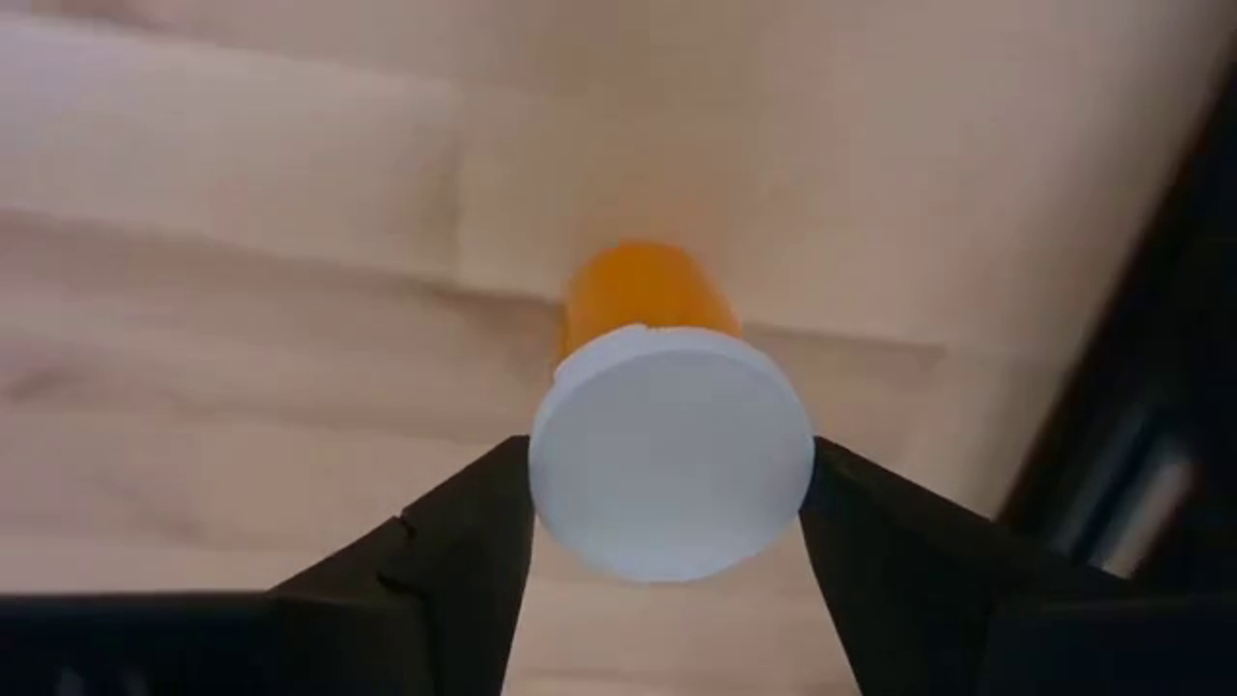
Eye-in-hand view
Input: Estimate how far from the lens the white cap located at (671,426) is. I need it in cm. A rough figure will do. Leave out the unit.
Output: 9
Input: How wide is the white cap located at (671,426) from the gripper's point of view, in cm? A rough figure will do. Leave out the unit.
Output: 4
